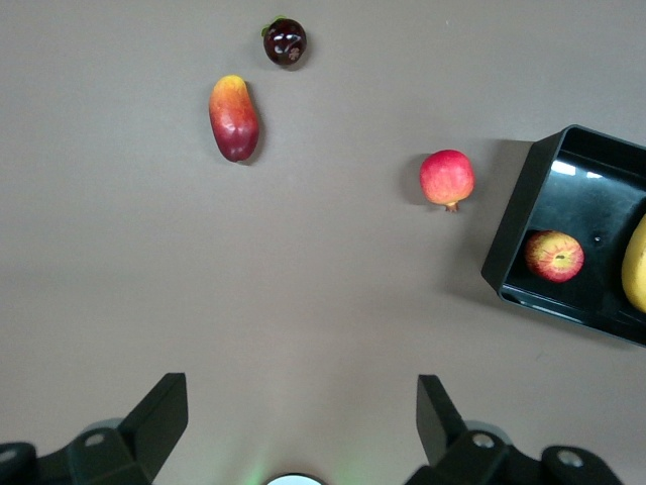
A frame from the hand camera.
> What's the depth of the box located at (520,217) in this frame?
53.8 centimetres
> The point at (390,433) or the apple located at (553,256), farther from camera?
The point at (390,433)
> What depth would a depth sensor at the camera report for the point at (7,226)?
64.4 centimetres
